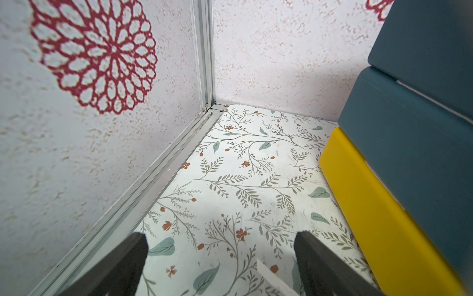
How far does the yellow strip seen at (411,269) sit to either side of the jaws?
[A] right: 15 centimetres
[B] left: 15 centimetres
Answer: [A] right: 15 centimetres
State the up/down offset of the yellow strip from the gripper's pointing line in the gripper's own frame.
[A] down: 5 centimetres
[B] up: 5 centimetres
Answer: [A] down: 5 centimetres
